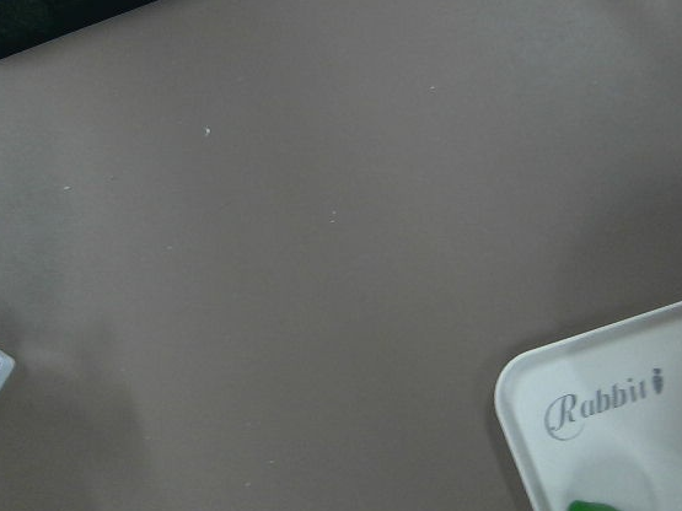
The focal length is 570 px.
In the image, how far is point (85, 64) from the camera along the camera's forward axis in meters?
0.480

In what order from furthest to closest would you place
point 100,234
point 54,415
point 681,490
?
1. point 100,234
2. point 54,415
3. point 681,490

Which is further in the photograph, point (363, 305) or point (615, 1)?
point (615, 1)

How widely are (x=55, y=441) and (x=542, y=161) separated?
1.337 feet

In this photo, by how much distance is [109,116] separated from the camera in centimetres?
46.7

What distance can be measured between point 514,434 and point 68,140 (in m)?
0.405

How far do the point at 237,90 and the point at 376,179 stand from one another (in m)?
0.136

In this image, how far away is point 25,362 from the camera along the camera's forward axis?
428 millimetres

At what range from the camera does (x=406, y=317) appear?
1.335 ft

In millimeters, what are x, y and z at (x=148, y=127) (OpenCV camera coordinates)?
(-154, -102, 461)

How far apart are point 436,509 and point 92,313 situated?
283 mm

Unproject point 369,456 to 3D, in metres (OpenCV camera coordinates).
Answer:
(0.019, 0.137, 0.388)

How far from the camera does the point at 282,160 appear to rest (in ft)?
1.455

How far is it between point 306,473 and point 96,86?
347 millimetres

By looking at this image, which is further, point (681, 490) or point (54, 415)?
point (54, 415)

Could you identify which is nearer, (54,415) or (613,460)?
(613,460)

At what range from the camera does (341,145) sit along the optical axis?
0.441 metres

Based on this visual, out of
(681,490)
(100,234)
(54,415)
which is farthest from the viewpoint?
(100,234)

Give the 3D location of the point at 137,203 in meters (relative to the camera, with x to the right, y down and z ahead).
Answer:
(-0.158, -0.040, 0.448)

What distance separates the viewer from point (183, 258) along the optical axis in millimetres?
434

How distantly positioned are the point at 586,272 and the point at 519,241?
0.169 feet

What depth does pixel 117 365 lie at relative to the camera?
420 millimetres

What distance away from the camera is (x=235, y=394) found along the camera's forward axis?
407mm
